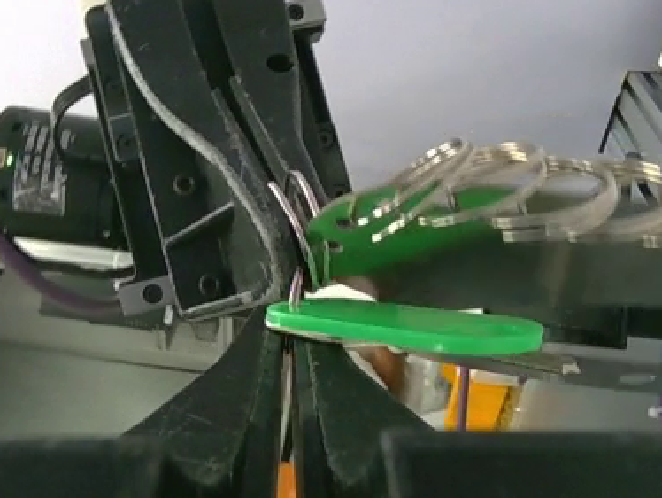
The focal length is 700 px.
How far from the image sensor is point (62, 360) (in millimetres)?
3780

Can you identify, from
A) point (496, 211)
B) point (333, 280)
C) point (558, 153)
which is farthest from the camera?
point (558, 153)

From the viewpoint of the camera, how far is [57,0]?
680 millimetres

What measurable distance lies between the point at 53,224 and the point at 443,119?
521mm

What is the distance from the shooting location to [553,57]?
68.3cm

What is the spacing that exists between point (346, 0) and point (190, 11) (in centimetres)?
49.3

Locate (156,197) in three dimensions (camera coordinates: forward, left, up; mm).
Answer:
(200, 51, 15)

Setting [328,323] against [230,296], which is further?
[230,296]

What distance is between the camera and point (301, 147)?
15.7cm

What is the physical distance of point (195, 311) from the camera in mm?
189

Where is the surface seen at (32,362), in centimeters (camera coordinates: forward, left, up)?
(376.1, 164.0, -62.2)

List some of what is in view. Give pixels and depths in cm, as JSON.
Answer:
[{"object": "green key", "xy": [409, 326], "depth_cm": 11.2}]

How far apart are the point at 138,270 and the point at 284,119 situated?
0.077 meters

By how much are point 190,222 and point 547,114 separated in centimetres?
59.6

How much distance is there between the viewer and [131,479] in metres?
0.036

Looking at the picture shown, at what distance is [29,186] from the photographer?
0.277 m

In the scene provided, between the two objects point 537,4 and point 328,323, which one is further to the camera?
point 537,4

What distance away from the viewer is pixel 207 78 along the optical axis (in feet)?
0.624
